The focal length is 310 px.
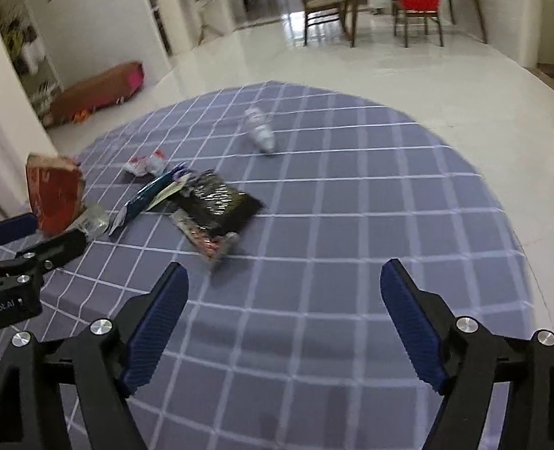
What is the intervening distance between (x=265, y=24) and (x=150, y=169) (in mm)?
4379

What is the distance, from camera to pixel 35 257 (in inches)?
5.32

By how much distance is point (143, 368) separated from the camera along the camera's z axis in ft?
0.237

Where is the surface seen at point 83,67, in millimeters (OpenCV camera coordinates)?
(-2143, -1625, 2502)

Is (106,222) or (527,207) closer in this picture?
(106,222)

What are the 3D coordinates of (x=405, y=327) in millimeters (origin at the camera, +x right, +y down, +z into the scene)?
(41, 34, 89)

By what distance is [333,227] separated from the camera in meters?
0.205

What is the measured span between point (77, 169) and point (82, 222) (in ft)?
0.178

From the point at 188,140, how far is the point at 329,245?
0.727 ft

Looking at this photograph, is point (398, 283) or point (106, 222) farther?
point (106, 222)

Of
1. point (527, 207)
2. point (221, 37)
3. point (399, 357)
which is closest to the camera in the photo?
point (399, 357)

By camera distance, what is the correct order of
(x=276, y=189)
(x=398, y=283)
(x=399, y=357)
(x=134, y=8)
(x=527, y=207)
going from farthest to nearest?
1. (x=134, y=8)
2. (x=527, y=207)
3. (x=276, y=189)
4. (x=399, y=357)
5. (x=398, y=283)

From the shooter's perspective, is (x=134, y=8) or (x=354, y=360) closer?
(x=354, y=360)

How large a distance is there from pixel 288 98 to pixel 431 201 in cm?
22.5

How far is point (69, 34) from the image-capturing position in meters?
2.199

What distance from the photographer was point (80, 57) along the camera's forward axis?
2419 millimetres

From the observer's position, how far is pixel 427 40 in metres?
2.224

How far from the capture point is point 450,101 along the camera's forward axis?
148.4cm

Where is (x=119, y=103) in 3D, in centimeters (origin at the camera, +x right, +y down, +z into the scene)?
(-163.8, -119.5, 265.9)

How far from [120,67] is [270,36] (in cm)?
175.5

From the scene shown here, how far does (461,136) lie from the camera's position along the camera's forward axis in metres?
1.266

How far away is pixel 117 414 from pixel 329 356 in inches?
4.73

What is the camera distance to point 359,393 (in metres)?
0.131
